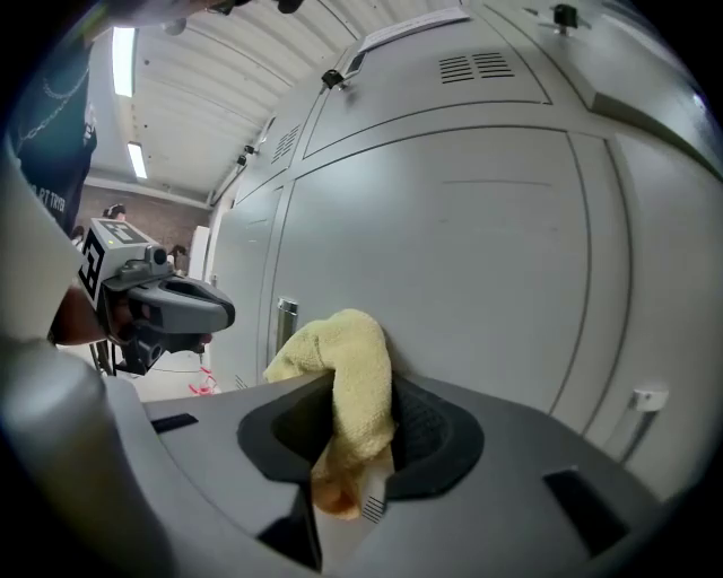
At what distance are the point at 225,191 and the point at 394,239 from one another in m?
4.393

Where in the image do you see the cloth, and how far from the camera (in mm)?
(349,373), 90 mm

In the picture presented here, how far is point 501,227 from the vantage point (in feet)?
0.237

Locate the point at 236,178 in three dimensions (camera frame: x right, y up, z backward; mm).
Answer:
(-2195, 1884, -2264)

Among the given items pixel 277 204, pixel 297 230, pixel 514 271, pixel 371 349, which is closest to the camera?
pixel 514 271

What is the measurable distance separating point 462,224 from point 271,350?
0.741 ft

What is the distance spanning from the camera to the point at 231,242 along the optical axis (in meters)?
0.287

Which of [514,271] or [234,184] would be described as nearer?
[514,271]

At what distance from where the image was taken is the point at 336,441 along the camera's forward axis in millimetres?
82

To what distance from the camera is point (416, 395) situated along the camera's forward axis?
0.241 feet

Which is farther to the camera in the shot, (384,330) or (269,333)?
(269,333)

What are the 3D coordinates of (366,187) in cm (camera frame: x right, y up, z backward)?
(0.3, 7.8, -12.3)

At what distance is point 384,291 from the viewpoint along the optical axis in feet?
0.358

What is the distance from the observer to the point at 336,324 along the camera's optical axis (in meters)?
0.109

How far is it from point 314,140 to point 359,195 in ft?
0.469

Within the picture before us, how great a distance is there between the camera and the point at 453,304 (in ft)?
0.279

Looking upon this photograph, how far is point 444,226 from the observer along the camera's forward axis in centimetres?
9.0

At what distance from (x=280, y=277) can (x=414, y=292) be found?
0.149 metres
